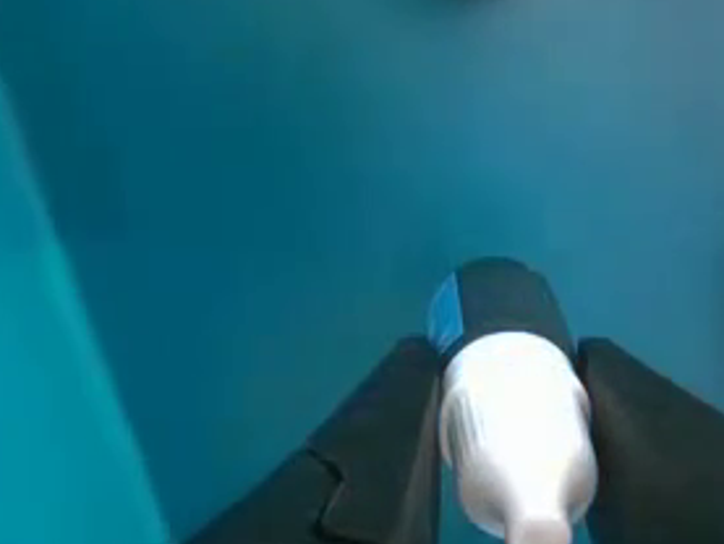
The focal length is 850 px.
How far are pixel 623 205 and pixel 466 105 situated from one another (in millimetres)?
32

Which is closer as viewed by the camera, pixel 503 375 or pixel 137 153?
pixel 503 375

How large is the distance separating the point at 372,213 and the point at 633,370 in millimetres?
61

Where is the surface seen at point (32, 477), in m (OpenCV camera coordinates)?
(-0.047, 0.029, 0.128)

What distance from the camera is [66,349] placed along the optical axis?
14.3 centimetres

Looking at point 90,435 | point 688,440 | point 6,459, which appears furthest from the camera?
point 90,435

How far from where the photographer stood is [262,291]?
149mm

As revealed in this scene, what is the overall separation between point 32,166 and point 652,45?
10.3cm

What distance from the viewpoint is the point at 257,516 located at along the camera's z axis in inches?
2.57

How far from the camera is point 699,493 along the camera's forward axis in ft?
0.219

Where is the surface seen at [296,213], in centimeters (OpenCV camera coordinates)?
(-1.1, -1.0, 14.4)

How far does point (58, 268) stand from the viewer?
0.477 ft

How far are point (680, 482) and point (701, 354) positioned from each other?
8.6cm

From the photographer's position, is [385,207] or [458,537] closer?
[385,207]

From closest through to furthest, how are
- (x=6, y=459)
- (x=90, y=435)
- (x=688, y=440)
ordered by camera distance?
1. (x=688, y=440)
2. (x=6, y=459)
3. (x=90, y=435)

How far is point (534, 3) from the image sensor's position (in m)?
0.131

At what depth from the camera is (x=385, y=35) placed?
0.439ft

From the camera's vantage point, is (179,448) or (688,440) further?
(179,448)

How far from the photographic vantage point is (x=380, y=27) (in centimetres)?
13.3

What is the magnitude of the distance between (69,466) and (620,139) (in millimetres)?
102

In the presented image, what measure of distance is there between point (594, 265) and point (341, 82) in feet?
0.174

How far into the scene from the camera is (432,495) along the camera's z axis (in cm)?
8.7

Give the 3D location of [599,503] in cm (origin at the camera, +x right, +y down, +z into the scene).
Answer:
(2.6, 2.5, 9.1)
